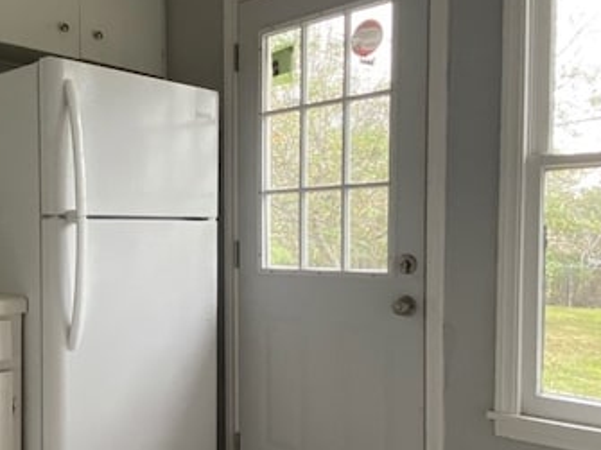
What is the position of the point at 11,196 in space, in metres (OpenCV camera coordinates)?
(-0.96, -0.10, 2.05)

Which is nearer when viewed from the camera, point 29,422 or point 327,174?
point 29,422

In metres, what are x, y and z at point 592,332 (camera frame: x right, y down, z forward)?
(0.80, 0.30, 1.90)

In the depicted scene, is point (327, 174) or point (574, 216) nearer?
point (574, 216)

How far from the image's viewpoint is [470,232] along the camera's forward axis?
2.04 meters

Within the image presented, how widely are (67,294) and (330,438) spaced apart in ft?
3.51

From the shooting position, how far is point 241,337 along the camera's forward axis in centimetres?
258

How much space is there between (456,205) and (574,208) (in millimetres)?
318

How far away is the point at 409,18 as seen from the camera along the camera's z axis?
2.17 m

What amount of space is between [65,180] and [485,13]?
135cm

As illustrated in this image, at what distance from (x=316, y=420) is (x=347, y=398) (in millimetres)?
163

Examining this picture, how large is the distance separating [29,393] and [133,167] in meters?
0.82

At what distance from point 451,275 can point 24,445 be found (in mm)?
1478

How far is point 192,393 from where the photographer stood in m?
2.39

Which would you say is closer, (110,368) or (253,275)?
(110,368)

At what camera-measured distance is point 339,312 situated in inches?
90.8

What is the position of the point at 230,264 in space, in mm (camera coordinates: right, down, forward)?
(-287, 161, 2601)

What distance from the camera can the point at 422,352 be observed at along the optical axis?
83.6 inches

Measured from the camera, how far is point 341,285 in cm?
230

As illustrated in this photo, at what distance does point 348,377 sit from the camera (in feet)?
7.49

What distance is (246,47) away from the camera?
8.44 ft
